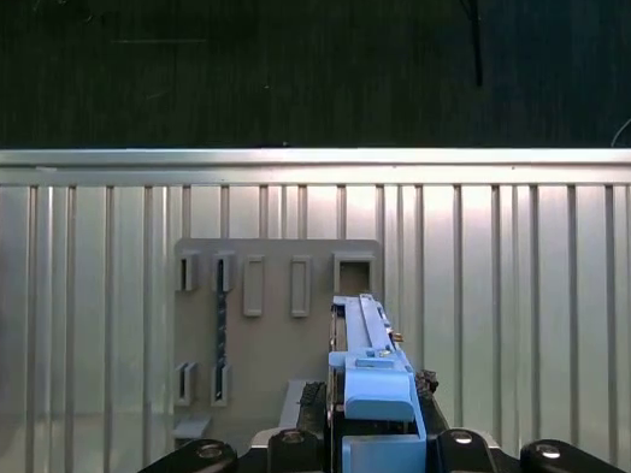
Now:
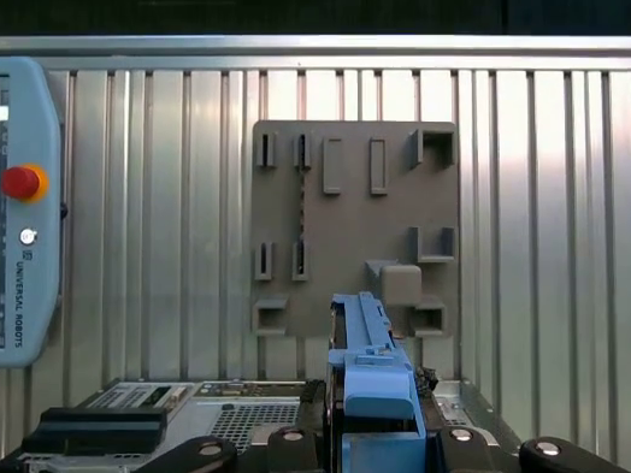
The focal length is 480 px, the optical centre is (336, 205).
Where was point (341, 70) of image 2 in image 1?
[265, 185]
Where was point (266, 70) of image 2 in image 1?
[190, 185]
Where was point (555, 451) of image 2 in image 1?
on the gripper
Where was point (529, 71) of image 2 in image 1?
[456, 185]
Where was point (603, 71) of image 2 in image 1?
[532, 185]
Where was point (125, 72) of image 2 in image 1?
[49, 187]
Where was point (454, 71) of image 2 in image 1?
[380, 185]
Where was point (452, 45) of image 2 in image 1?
[377, 159]
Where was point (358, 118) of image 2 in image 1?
[281, 236]
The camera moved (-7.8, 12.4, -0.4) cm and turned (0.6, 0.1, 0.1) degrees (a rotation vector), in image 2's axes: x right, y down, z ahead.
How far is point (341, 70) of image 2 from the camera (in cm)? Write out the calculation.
Match in image 1: (265, 185)
Lens distortion: small
Without the rotation = (265, 185) rotated by (-0.6, -0.1, -0.1) degrees = (264, 190)
Parallax in y = 190 - 70 = 120 px
Pixels from centre = 190 - 205 = -15 px
Depth = (focal length · move down - pixels from centre · move ahead) / parallax = (480 · 12.4 - (-15) · (-0.4)) / 120 = (5952 - 6) / 120 = 5946 / 120 = 49.5 cm
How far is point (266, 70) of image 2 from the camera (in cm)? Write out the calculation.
Match in image 1: (190, 185)
Lens distortion: small
Without the rotation = (190, 185) rotated by (-0.6, -0.1, -0.1) degrees = (189, 190)
Parallax in y = 190 - 70 = 120 px
Pixels from centre = 190 - 205 = -15 px
Depth = (focal length · move down - pixels from centre · move ahead) / parallax = (480 · 12.4 - (-15) · (-0.4)) / 120 = (5952 - 6) / 120 = 5946 / 120 = 49.5 cm
